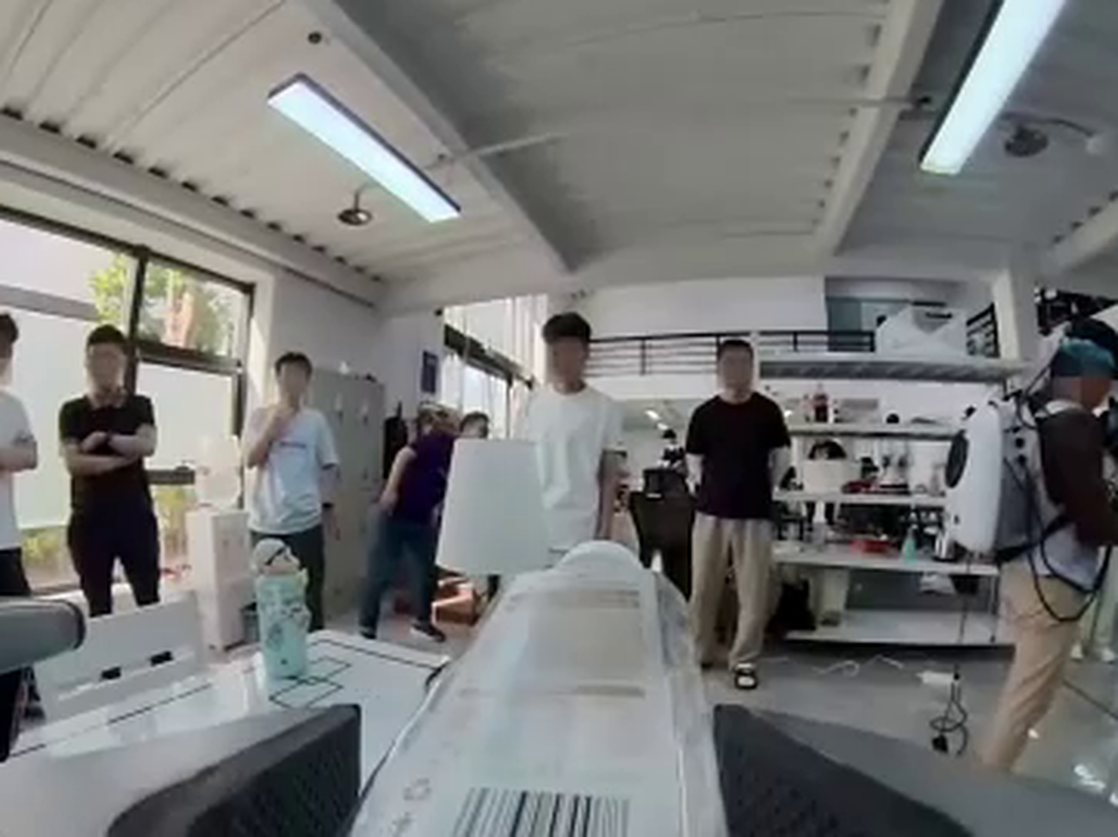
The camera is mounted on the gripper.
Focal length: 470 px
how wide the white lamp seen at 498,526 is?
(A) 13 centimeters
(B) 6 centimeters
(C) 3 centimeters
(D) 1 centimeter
(A) 13 centimeters
